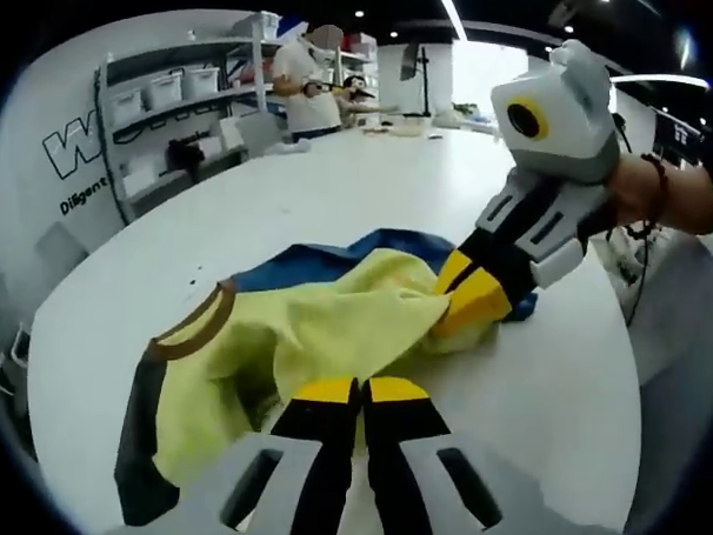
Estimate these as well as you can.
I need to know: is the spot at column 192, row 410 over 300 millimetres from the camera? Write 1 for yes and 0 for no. 0
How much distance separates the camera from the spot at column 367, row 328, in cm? 13.7 centimetres
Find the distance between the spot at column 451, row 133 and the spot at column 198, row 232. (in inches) 59.7 inches
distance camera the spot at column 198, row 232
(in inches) 16.9 inches
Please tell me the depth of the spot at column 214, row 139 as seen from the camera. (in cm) 175.4 centimetres
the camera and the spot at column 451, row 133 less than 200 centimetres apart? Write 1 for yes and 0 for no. 1
